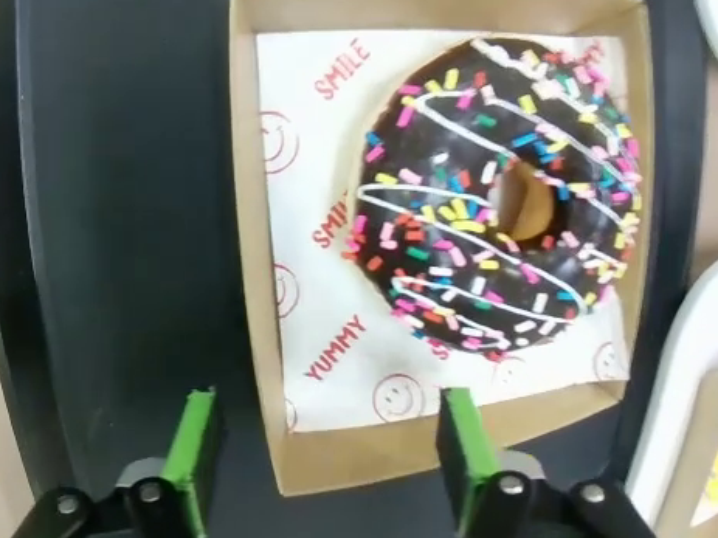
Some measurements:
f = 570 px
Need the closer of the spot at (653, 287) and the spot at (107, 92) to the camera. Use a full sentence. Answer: In this photo, of the spot at (653, 287) and the spot at (107, 92), the one closer to the camera is the spot at (107, 92).
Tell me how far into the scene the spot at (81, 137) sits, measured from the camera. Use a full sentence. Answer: The depth at the spot at (81, 137) is 0.143 metres.
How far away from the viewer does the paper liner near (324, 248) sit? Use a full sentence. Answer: In camera coordinates, the paper liner near (324, 248) has a depth of 0.163 metres.
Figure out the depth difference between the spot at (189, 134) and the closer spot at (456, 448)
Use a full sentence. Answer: Compared with the spot at (456, 448), the spot at (189, 134) is farther from the lens by 0.029 metres.
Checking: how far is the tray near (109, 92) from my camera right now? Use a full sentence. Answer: The tray near (109, 92) appears at a camera distance of 0.142 metres.
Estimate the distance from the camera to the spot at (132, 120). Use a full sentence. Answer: From the lens, the spot at (132, 120) is about 0.145 metres away.
